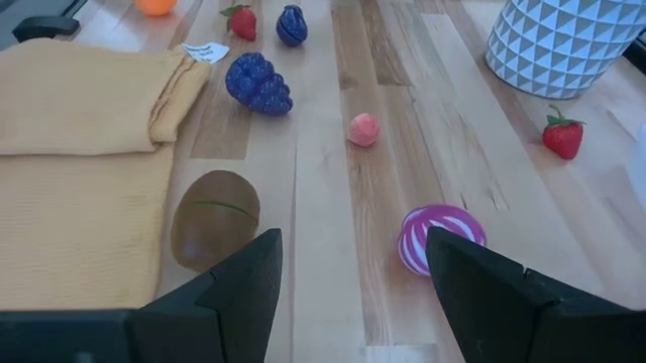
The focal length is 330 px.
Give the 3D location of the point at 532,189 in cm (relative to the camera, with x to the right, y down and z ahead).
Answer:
(18.2, 0.4, 28.4)

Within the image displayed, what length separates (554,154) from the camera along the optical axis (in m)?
0.31

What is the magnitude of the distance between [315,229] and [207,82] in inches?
8.00

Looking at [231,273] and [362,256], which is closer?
[231,273]

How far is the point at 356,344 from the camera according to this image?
0.20 m

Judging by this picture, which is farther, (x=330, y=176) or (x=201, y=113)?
(x=201, y=113)

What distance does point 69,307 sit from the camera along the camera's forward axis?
7.23 inches

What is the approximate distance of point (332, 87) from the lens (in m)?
0.35

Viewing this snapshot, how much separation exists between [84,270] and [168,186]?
0.07 m

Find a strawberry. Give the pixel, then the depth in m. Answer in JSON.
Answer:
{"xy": [240, 20], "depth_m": 0.380}

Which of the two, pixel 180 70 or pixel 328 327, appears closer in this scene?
pixel 328 327

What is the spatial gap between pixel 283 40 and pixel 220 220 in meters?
0.27

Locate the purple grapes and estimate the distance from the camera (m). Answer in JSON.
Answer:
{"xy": [258, 83], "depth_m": 0.287}

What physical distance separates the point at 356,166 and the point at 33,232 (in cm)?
23.3

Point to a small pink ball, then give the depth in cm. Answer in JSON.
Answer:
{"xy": [364, 128], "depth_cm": 28.4}

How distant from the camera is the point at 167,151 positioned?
10.32 inches

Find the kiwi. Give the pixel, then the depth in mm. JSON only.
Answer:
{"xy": [215, 218], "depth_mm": 191}

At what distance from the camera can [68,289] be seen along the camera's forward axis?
190 millimetres

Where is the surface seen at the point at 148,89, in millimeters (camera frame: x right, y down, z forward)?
(-150, -82, 280)

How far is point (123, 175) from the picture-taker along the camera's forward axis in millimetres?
246

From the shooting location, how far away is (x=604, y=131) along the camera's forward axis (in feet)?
1.12

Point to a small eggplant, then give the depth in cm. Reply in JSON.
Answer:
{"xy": [291, 24], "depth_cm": 37.6}
